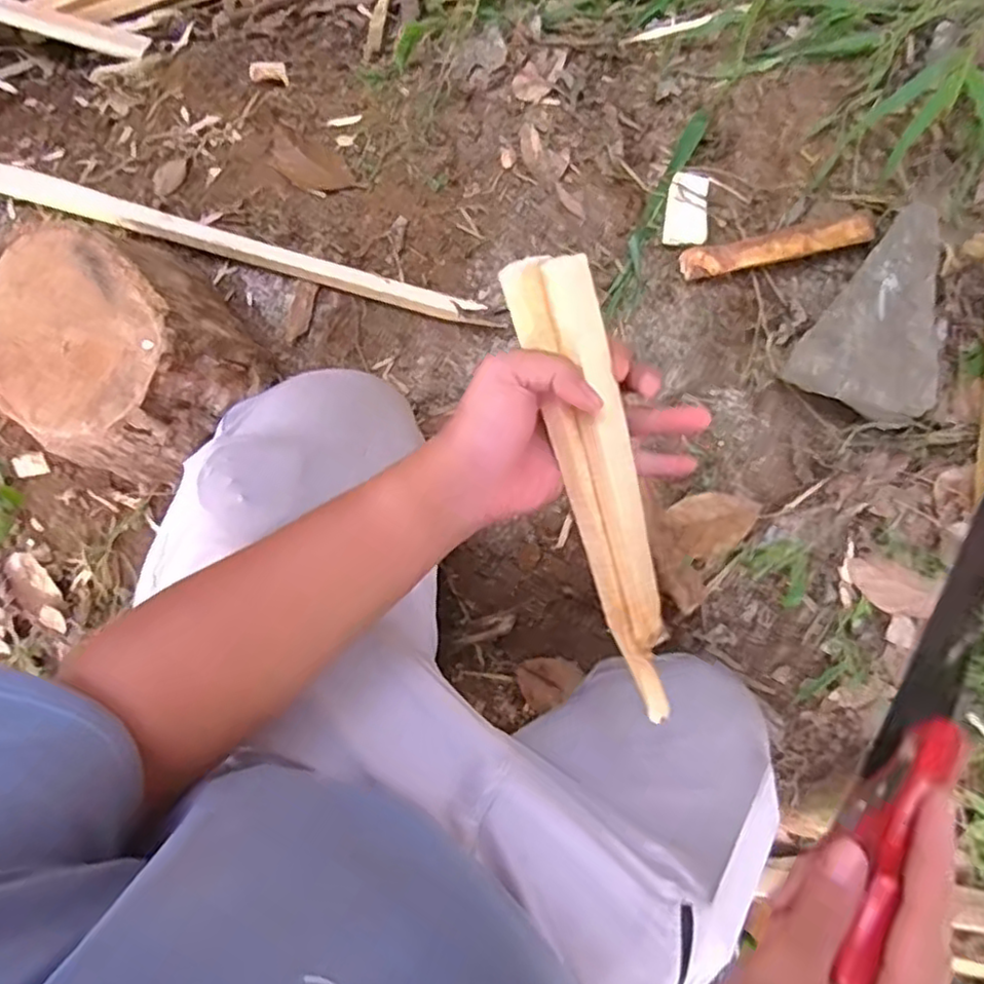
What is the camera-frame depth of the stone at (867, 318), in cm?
60.7
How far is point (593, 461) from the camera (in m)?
0.42
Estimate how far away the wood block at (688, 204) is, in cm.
68.8
